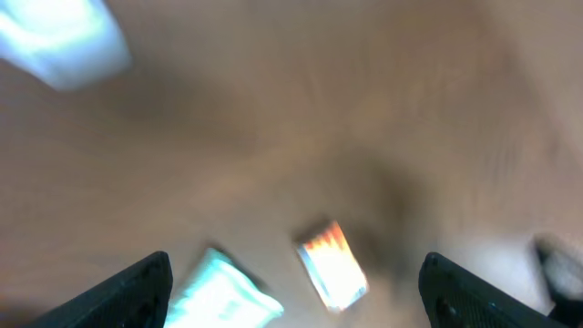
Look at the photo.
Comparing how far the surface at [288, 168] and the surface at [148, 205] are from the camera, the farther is the surface at [288, 168].
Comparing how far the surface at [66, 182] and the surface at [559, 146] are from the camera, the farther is the surface at [559, 146].
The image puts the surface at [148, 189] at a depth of 0.295 meters.
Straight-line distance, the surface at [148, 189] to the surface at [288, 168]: 0.154 meters.
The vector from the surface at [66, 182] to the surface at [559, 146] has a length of 0.802 meters.
